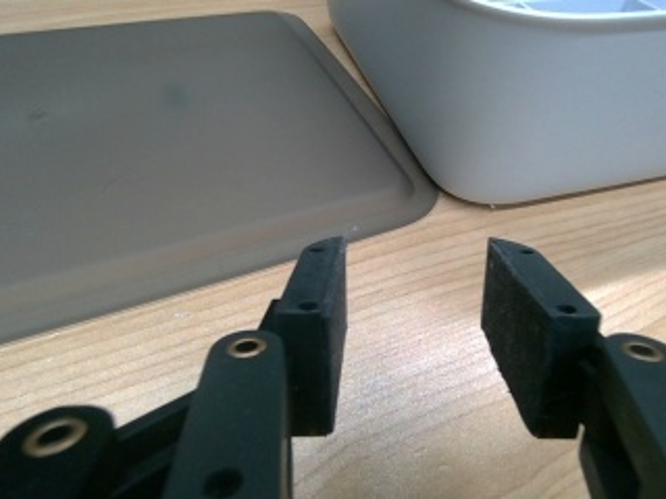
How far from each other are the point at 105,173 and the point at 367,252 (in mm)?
117

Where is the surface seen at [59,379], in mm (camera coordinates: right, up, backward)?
(-79, -38, -137)

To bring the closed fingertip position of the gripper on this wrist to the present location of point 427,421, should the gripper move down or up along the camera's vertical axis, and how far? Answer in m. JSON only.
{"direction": "down", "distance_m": 0.041}

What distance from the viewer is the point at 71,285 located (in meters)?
0.159

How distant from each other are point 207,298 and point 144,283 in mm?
23

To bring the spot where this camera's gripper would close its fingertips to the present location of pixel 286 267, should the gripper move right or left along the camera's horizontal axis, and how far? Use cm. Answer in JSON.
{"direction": "left", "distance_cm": 3.6}

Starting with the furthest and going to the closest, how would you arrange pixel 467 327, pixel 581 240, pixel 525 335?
pixel 581 240, pixel 467 327, pixel 525 335

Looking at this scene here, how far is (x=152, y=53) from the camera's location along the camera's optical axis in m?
0.274

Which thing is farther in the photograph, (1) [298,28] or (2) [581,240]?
(1) [298,28]

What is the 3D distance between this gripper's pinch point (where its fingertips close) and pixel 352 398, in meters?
0.042

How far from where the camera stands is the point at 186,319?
0.150 metres

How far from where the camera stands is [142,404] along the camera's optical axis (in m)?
0.131

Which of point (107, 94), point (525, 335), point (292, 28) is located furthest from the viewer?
point (292, 28)

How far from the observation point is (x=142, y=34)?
0.292 meters

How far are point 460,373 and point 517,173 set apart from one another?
0.266ft

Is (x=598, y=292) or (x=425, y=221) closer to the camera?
(x=598, y=292)

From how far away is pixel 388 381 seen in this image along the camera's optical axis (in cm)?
13.4

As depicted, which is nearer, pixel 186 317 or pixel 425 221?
pixel 186 317

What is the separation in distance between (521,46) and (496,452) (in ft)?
0.389

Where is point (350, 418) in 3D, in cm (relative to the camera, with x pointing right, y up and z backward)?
(0.5, -4.7, -12.6)

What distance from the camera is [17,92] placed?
0.242 meters

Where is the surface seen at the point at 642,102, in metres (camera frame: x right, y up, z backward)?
(0.113, 0.054, -0.155)

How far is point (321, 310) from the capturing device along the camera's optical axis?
0.071 metres

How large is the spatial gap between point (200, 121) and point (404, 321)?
0.144m

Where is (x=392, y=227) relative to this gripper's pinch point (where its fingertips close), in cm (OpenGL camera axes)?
(0.4, 1.6, -6.5)

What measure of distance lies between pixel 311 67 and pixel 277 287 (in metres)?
0.158

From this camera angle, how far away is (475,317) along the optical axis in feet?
0.487
